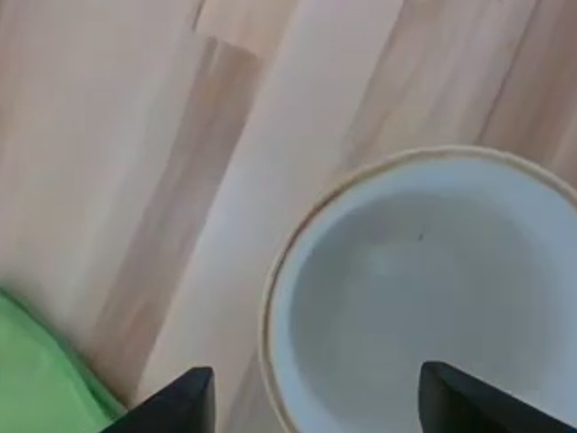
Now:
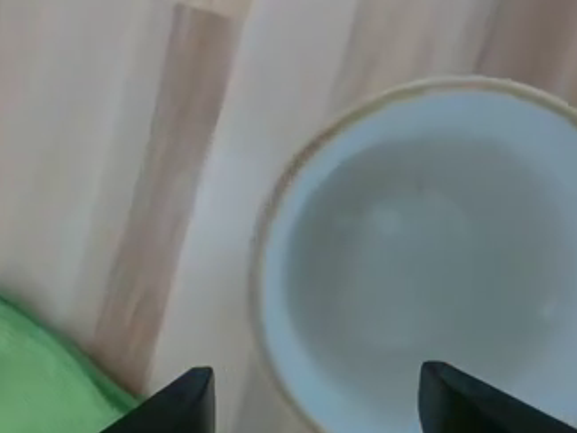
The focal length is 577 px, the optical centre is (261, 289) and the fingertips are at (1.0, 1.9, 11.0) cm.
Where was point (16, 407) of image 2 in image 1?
[6, 402]
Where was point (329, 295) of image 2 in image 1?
[325, 325]
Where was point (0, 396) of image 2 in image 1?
out of view
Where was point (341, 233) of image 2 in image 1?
[346, 272]
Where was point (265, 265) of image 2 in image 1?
[277, 296]
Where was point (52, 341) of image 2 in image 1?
[50, 341]
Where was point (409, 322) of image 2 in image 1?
[398, 358]
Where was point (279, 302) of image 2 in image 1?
[284, 327]
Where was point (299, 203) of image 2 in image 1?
[313, 240]
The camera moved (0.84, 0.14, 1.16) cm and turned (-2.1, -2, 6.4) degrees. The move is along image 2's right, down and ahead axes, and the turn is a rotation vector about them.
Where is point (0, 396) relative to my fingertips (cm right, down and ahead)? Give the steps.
Match in image 1: out of view, so can't triangulate
Depth by eye: about 25.2 cm
Right of the camera = (x - centre x) * depth / focal length = (0 - 261) * 25.2 / 577 = -11.4 cm
Down from the camera = (y - centre y) * depth / focal length = (396 - 289) * 25.2 / 577 = 4.7 cm
From the fingertips = (right, down, depth) - fingertips = (-11.4, 4.7, 25.2) - (1.0, 1.9, 11.0) = (-12.4, 2.8, 14.2) cm
Between the fingers? no
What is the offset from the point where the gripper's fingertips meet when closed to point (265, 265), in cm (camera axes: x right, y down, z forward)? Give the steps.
Match in image 1: (277, 296)
Lens distortion: small
With the camera's turn undone = (277, 296) rotated by (2.1, 2, -6.4) degrees = (297, 272)
Shift in x = 297 - 265 = 32 px
Pixels from centre = 297 - 261 = 36 px
Depth = (focal length * move right - pixels from centre * move ahead) / shift = (577 * 0.84 - 36 * 1.16) / 32 = (484.68 - 41.76) / 32 = 442.92 / 32 = 13.8 cm
Right of the camera = (x - centre x) * depth / focal length = (265 - 261) * 13.8 / 577 = 0.1 cm
Down from the camera = (y - centre y) * depth / focal length = (265 - 289) * 13.8 / 577 = -0.6 cm
From the fingertips = (right, down, depth) - fingertips = (0.1, -0.6, 13.8) - (1.0, 1.9, 11.0) = (-0.9, -2.5, 2.8) cm
Between the fingers? no
